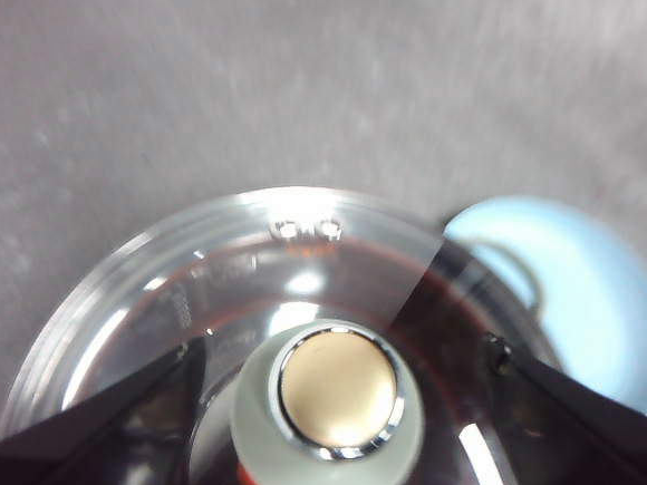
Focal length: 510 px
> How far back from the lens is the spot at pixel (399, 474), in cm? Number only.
17.5
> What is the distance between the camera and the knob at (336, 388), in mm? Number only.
168
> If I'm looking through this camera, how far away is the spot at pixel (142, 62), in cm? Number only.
52.3
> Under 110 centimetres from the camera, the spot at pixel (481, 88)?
yes
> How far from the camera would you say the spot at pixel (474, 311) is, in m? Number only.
0.269
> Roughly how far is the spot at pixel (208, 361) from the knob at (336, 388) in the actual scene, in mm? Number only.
145
